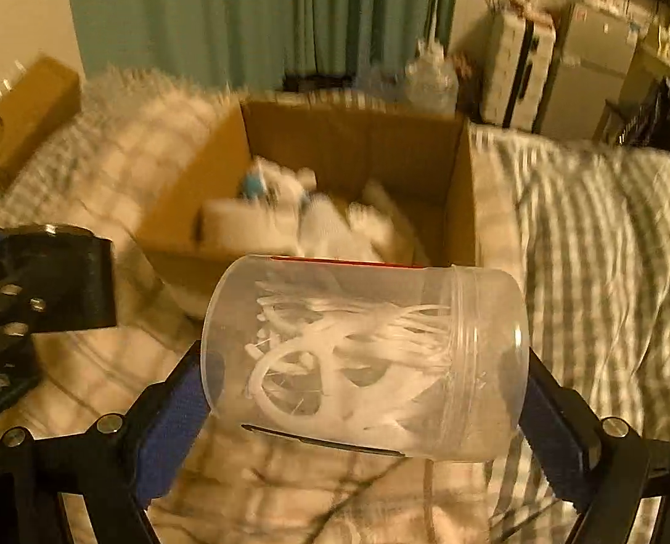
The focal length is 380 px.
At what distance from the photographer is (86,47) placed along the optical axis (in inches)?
26.16

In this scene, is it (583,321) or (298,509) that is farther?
(583,321)

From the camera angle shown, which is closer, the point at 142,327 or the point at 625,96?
the point at 142,327

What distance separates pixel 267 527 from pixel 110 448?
19.8cm

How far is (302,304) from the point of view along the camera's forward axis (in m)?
0.10

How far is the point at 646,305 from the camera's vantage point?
0.28 meters

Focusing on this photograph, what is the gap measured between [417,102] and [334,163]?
53.42 inches

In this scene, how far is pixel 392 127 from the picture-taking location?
32.8 cm

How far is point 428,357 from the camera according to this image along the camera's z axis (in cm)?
9.0

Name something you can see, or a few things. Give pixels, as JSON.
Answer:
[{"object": "box", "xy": [457, 173]}, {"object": "clear plastic jar", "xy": [364, 358]}]

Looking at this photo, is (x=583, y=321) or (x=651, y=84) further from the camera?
(x=651, y=84)

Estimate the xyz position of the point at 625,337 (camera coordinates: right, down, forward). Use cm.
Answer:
(25.9, 6.6, 26.7)

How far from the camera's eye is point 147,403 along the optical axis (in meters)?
0.08

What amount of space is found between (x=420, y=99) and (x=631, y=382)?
4.988 feet

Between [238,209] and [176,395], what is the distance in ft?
0.68

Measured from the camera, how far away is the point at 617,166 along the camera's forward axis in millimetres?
382

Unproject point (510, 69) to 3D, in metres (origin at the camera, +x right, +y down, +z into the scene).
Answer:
(0.821, -0.950, 1.471)

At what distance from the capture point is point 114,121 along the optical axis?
0.43 m
